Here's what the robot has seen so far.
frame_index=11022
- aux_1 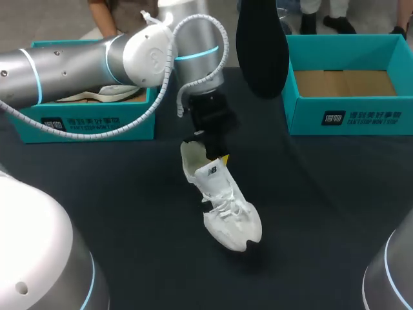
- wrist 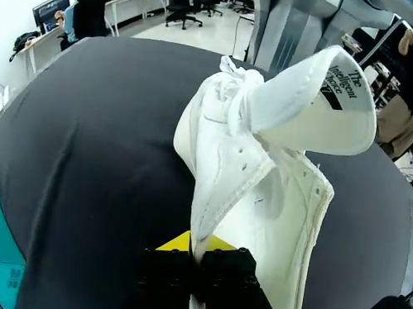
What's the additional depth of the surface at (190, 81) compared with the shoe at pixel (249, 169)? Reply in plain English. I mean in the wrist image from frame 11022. It's 26.4 cm farther away.
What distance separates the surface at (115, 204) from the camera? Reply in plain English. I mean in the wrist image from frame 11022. Depth: 21.1 cm.
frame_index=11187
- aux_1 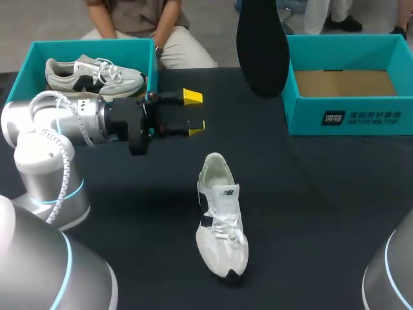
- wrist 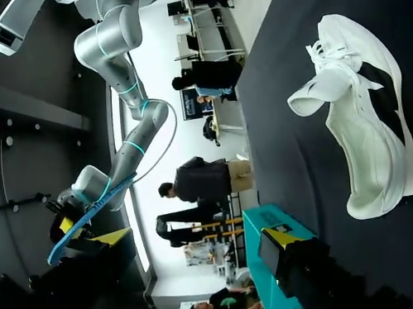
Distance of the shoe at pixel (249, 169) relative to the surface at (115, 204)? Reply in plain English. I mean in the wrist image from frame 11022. About 19.8 cm, straight-line.
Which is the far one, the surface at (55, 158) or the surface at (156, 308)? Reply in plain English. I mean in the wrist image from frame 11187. The surface at (156, 308) lies farther out.
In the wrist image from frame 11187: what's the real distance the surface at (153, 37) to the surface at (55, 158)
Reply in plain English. The distance is about 328.1 cm.
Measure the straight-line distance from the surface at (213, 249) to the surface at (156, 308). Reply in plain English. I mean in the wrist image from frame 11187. I get 191.0 cm.
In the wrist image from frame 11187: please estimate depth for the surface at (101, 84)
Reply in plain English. The surface at (101, 84) sits about 286.8 cm away.
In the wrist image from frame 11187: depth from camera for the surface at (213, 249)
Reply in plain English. It's about 317.0 cm away.
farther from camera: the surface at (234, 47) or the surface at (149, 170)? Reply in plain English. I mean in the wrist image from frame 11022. Probably the surface at (234, 47).
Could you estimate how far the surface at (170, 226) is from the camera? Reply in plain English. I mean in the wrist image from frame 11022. About 20.5 cm from the camera.
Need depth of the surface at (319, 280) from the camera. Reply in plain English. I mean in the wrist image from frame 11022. It's roughly 17.3 cm from the lens.
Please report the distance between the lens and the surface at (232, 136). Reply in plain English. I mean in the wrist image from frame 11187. Roughly 327.8 cm.
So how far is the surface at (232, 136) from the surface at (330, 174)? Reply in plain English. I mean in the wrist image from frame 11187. Approximately 299.7 cm.
